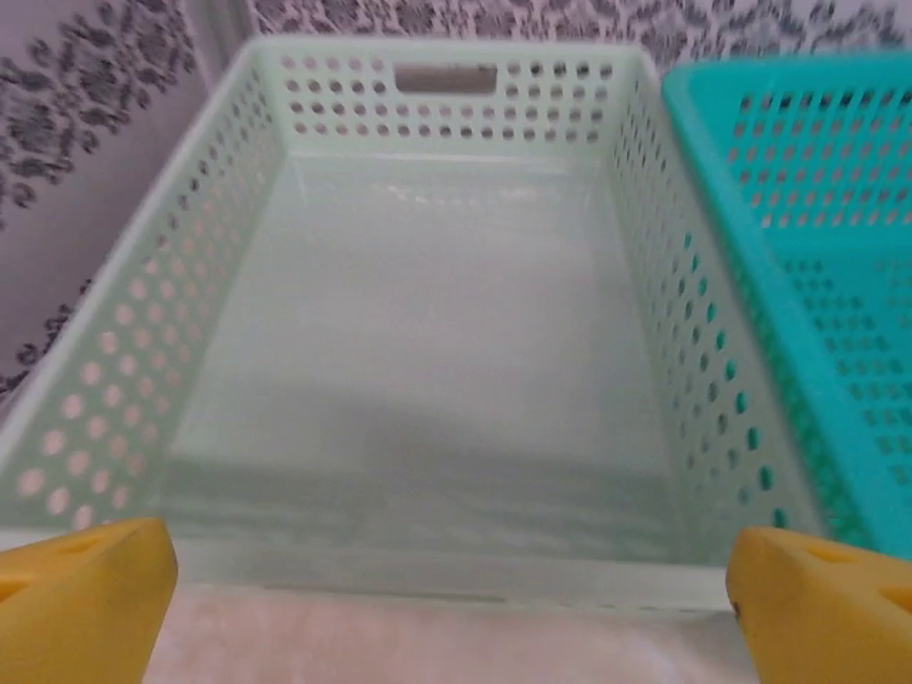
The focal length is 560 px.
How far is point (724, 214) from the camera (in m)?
0.217
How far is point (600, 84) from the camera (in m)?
0.346
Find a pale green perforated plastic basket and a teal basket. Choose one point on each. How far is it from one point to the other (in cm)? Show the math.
Pale green perforated plastic basket: at (409, 338), depth ≈ 30.6 cm
Teal basket: at (795, 143), depth ≈ 31.0 cm
Difference across the image ≈ 24.1 cm
Depth difference = 31.0 - 30.6 = 0.4 cm
Straight-line distance = √(difference across the image² + depth difference²) = √(24.1² + 0.4²) = 24.1 cm
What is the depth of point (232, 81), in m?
0.327
